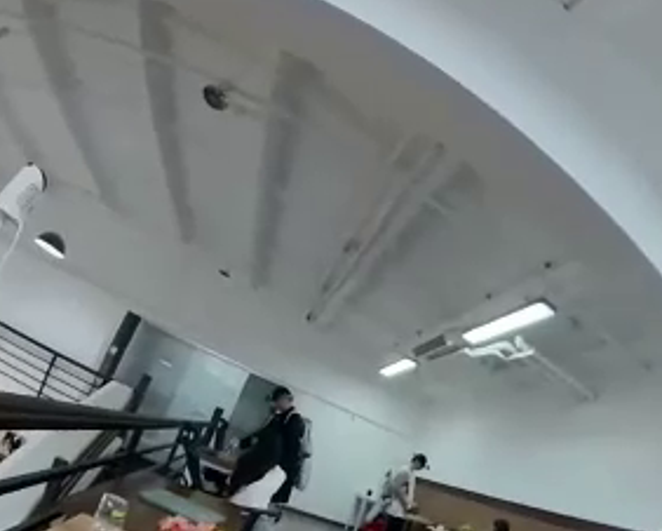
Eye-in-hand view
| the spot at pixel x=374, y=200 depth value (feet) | 11.8 |
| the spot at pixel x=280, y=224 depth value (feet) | 15.8 |
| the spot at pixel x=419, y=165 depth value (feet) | 9.1 |
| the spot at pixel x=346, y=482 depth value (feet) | 17.7 |
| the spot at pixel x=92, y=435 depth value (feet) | 13.9 |
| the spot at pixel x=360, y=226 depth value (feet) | 13.2 |
